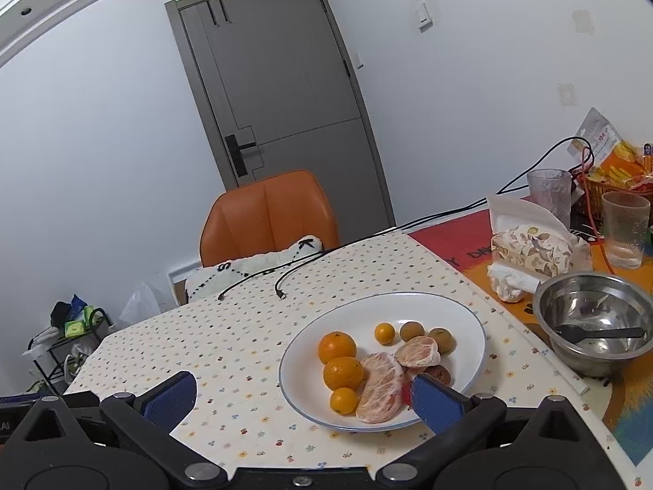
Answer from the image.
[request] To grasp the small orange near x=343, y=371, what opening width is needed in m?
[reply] 0.040m
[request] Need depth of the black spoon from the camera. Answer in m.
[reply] 0.265m
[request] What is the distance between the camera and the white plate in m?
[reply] 0.330m
